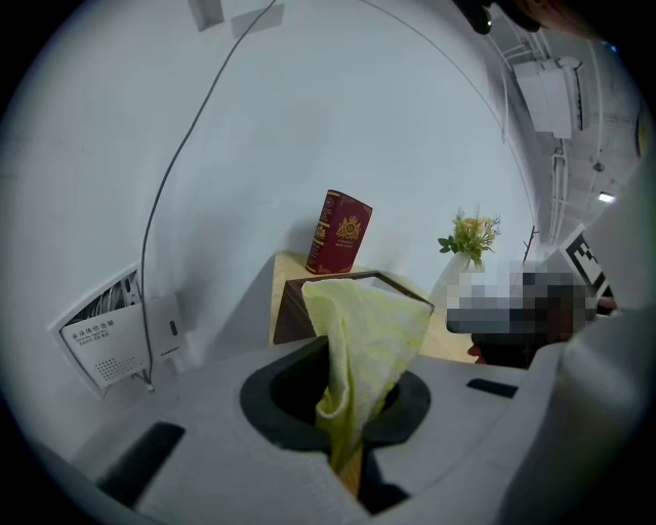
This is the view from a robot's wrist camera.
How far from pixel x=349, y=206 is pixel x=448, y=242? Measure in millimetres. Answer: roughly 345 mm
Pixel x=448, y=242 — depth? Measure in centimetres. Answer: roughly 42.2 cm
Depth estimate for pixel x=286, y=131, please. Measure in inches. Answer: roughly 14.9 in
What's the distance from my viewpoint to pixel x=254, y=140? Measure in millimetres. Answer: roughly 359 mm
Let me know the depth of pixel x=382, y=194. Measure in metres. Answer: roughly 0.539 m
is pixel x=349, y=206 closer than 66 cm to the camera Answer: yep
